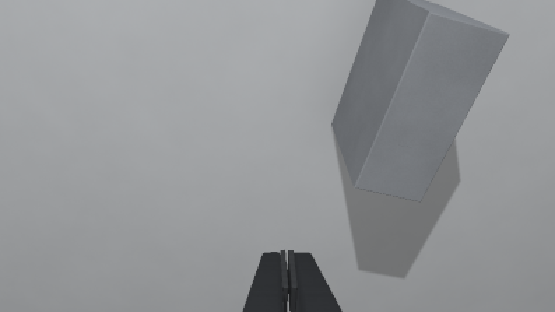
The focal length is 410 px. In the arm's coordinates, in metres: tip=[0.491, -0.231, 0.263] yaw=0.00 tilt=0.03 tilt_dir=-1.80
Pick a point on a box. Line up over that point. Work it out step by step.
Box: pixel (410, 93)
Spot straight below the gripper: (273, 82)
Gap right in the image ~ 0.069 m
Gap up in the image ~ 0.026 m (measured in the arm's xy plane; from this camera angle, the point appears below the landing spot)
Image right, in the arm's axes = (cos(yaw), sin(yaw)) = (cos(0.00), sin(0.00)) = (1.000, 0.000)
Image up, in the arm's axes = (-sin(yaw), cos(yaw)) = (0.000, 1.000)
Move = gap right * image right + gap up * image up = 0.069 * (1.000, 0.000) + 0.026 * (0.000, 1.000) = (0.069, 0.026) m
Goal = tip + move = (0.491, -0.231) + (0.069, 0.026) = (0.560, -0.205) m
Length of the move = sqrt(0.069**2 + 0.026**2) = 0.074 m
Lined up before moving (within 0.02 m)? 0.074 >= 0.02, so no
